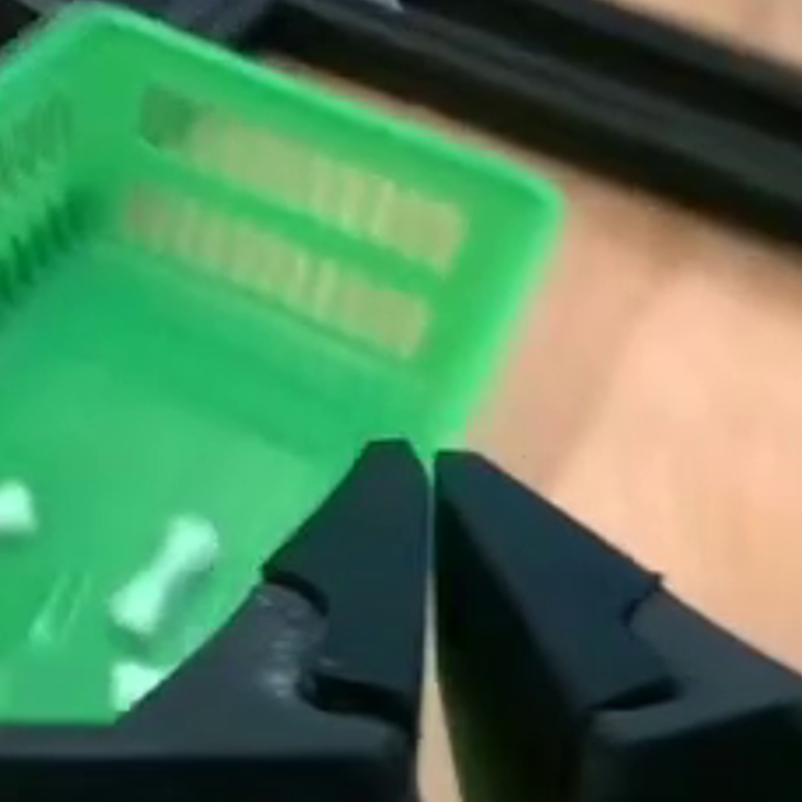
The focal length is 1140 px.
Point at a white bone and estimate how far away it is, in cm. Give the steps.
Pixel: (183, 562)
Opposite edges: (121, 629), (209, 524)
Apparent size = sqrt((209 - 121)^2 + (629 - 524)^2) = 137 px
True size: about 2.6 cm
Depth = focal length * true size / apparent size = 1140 * 2.6 / 137 = 21.6 cm
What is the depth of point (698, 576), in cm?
23.2
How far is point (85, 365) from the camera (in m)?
0.243
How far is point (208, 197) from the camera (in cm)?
25.2
